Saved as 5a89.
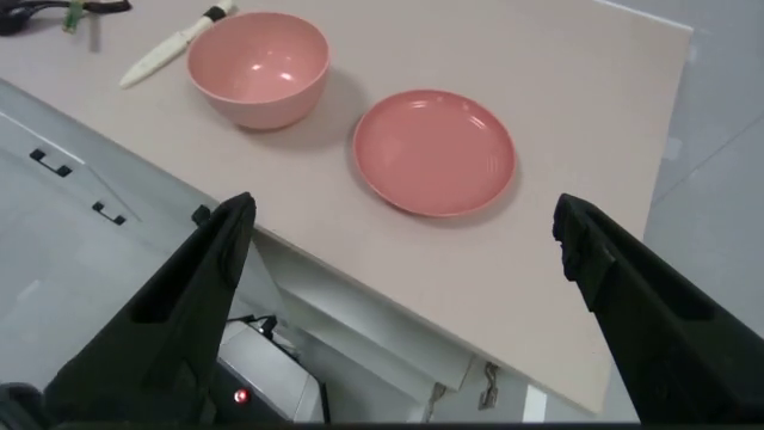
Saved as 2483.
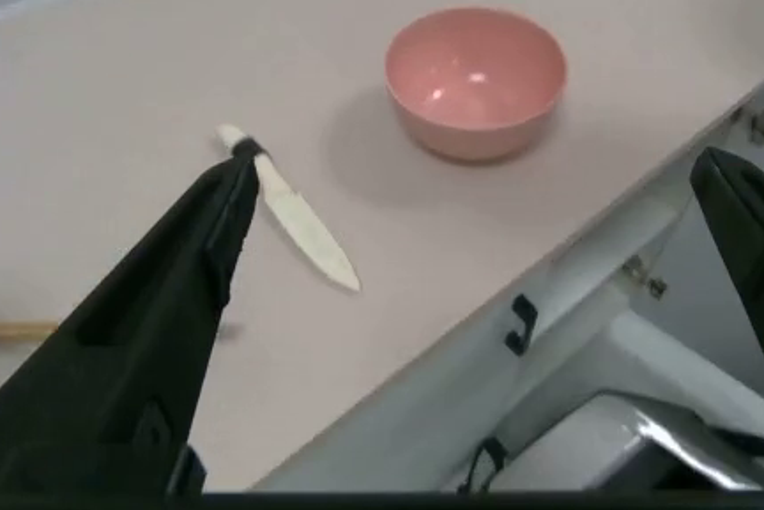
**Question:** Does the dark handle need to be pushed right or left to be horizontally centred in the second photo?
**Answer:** Left.

